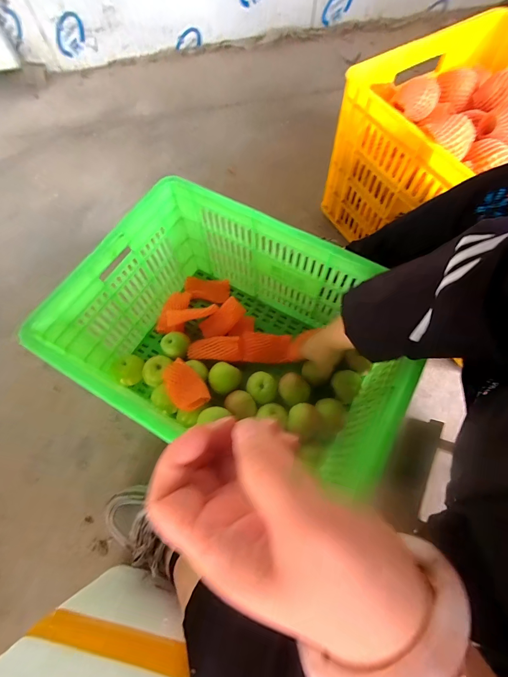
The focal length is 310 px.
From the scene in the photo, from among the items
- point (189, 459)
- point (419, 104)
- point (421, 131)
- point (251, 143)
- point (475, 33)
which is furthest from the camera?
point (251, 143)

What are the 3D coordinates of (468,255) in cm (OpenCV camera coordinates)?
(21.7, -8.4, 31.0)

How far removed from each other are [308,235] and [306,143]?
0.68 metres

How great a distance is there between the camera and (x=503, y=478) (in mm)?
187

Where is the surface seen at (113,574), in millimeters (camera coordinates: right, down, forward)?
(-223, 377, 488)

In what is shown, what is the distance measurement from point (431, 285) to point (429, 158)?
313 mm

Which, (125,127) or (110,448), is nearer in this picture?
(110,448)

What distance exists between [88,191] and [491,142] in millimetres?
1017

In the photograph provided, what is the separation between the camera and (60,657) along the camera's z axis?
31.7 centimetres

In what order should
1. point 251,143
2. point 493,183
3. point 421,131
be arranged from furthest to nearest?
point 251,143 > point 421,131 > point 493,183

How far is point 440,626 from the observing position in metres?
0.12

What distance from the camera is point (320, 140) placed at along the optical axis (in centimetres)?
99.4

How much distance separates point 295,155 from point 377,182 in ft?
1.46

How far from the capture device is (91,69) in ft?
3.72

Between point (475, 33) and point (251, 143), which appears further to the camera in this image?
point (251, 143)

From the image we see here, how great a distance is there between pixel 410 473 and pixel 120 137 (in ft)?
4.13

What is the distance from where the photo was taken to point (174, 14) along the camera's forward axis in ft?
3.61

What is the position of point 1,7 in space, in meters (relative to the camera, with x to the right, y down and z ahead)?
(-0.789, -1.033, 0.955)

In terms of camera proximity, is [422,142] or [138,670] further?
[422,142]

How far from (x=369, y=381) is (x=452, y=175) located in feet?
1.23

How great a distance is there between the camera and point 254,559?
0.12 metres

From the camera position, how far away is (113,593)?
1.463 feet

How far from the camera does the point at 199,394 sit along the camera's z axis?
59.2 centimetres
